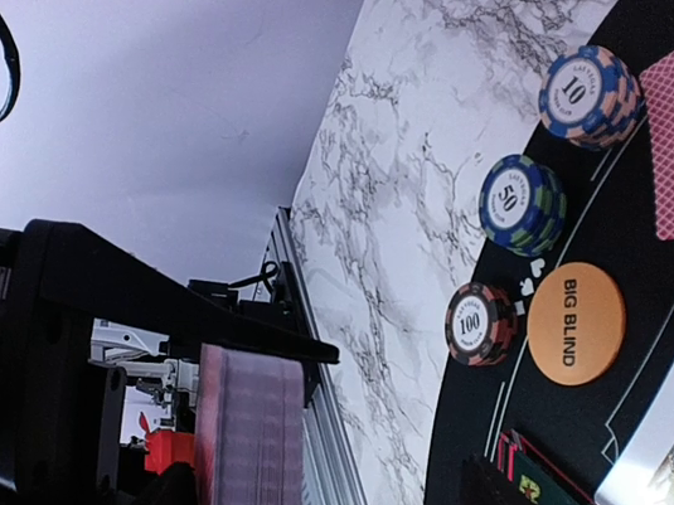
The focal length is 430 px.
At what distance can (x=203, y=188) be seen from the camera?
2.054ft

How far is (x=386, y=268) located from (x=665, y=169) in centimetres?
21.6

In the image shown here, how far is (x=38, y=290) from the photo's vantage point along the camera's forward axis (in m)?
0.087

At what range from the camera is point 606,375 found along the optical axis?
13.8 centimetres

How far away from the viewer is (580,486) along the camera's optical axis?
0.134 m

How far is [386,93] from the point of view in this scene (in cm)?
36.1

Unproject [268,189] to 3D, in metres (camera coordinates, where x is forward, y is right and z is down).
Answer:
(0.654, -0.103, -0.096)

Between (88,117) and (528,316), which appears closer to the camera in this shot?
(528,316)

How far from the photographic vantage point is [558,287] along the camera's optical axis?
16.3 cm

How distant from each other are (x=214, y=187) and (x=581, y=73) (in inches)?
22.13

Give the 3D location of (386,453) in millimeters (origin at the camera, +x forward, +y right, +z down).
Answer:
(275, 34, 138)

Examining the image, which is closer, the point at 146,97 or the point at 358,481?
the point at 358,481

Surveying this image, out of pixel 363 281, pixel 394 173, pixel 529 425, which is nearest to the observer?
pixel 529 425

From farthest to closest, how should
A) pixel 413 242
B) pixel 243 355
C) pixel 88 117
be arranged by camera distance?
pixel 88 117
pixel 413 242
pixel 243 355

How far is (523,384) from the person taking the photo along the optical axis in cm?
17.7

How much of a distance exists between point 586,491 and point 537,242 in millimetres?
103

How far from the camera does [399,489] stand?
250mm

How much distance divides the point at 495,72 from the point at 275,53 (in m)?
0.368

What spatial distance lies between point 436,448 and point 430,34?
288 millimetres

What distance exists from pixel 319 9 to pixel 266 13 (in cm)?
6.6

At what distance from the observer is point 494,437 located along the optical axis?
185mm

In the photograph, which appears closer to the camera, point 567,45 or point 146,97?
point 567,45

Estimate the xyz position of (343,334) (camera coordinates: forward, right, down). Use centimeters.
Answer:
(37.2, 0.6, 7.1)
